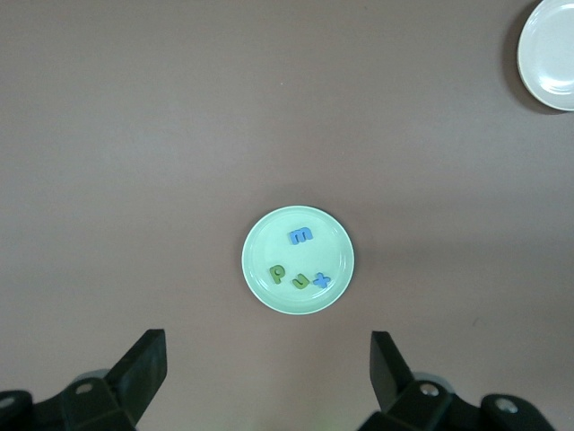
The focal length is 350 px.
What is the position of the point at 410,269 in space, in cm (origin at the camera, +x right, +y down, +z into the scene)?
(22.5, 9.4, 64.8)

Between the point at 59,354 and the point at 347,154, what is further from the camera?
the point at 59,354

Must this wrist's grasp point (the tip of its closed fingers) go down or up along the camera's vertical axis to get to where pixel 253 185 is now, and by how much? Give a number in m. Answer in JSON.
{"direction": "up", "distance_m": 0.123}

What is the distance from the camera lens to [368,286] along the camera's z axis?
65.3 centimetres

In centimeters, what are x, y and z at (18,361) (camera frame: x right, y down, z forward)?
(-53.2, 27.8, 67.7)

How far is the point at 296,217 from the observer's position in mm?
630

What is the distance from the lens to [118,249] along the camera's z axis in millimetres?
645

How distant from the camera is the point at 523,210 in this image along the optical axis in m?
0.63

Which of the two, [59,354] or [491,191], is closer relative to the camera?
[491,191]

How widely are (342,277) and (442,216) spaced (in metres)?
0.21

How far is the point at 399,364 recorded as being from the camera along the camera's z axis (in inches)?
4.75

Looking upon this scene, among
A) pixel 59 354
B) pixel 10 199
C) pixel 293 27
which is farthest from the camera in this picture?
pixel 59 354

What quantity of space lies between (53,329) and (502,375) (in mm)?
881

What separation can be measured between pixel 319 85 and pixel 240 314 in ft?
1.45

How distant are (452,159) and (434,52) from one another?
7.35 inches

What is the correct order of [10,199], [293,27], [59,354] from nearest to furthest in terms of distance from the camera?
[293,27], [10,199], [59,354]

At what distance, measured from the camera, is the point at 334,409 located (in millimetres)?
687

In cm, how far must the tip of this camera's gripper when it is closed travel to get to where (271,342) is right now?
53.5

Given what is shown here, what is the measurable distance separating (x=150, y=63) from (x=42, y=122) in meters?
0.22

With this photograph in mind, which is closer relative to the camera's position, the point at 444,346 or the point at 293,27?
the point at 293,27

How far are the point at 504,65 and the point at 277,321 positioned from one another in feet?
2.00

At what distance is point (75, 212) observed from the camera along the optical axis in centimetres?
63.6

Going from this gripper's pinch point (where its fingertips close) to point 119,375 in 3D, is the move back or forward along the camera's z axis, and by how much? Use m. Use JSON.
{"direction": "back", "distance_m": 0.049}

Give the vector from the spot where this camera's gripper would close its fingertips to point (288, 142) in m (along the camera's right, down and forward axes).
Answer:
(0.008, -0.199, 0.453)

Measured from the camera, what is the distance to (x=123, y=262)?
649mm

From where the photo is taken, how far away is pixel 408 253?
64.4cm

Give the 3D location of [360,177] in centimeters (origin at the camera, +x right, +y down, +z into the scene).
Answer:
(12.6, -7.5, 62.5)
